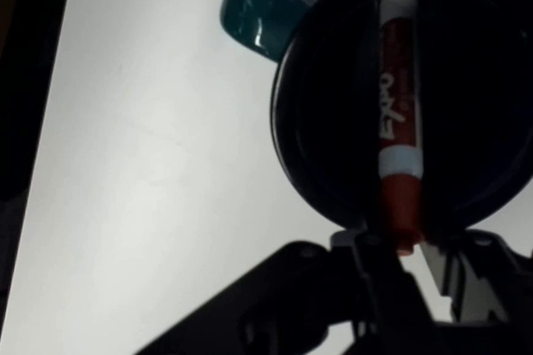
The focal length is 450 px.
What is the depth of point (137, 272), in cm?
29.6
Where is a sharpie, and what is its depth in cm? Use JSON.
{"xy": [399, 84], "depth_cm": 17.8}
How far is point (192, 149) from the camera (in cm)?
26.2
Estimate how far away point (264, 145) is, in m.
0.260
